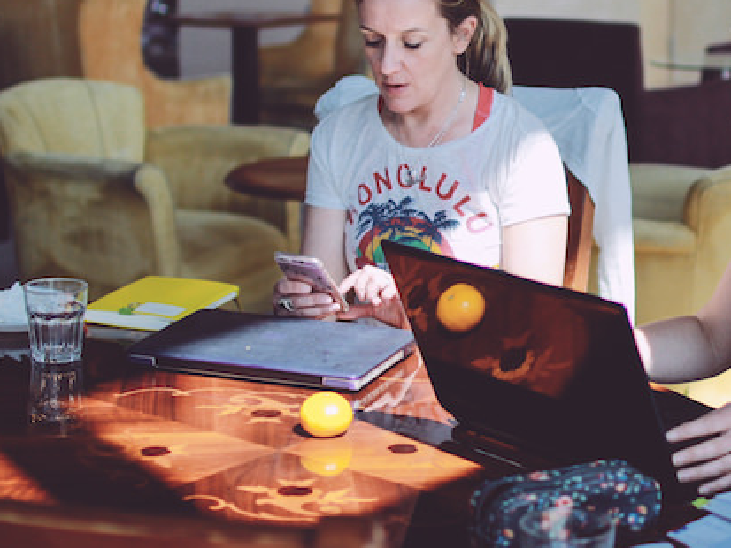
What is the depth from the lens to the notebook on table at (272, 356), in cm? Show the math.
Edges: (141, 340), (403, 359)
Physical span across the view ≈ 34.0 cm
Span in pixels = √((403 - 141)² + (359 - 340)²) = 263 px
Focal length ≈ 1550 px
Distance from the camera = focal length · physical span / span in pixels = 1550 · 34.0 / 263 = 200.4 cm
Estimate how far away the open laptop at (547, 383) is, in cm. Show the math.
Edges: (382, 243), (677, 493)
Physical span across the view ≈ 39.6 cm
Span in pixels = √((677 - 382)² + (493 - 243)²) = 387 px
Distance from the camera = focal length · physical span / span in pixels = 1550 · 39.6 / 387 = 158.6 cm
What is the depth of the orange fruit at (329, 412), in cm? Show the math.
Edges: (298, 415), (354, 415)
Physical span across the view ≈ 6.2 cm
Span in pixels = 354 - 298 = 56 px
Distance from the camera = focal length · physical span / span in pixels = 1550 · 6.2 / 56 = 171.6 cm
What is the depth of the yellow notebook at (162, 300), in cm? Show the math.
Edges: (85, 318), (239, 290)
Physical span across the view ≈ 22.9 cm
Span in pixels = √((239 - 85)² + (318 - 290)²) = 157 px
Distance from the camera = focal length · physical span / span in pixels = 1550 · 22.9 / 157 = 226.1 cm
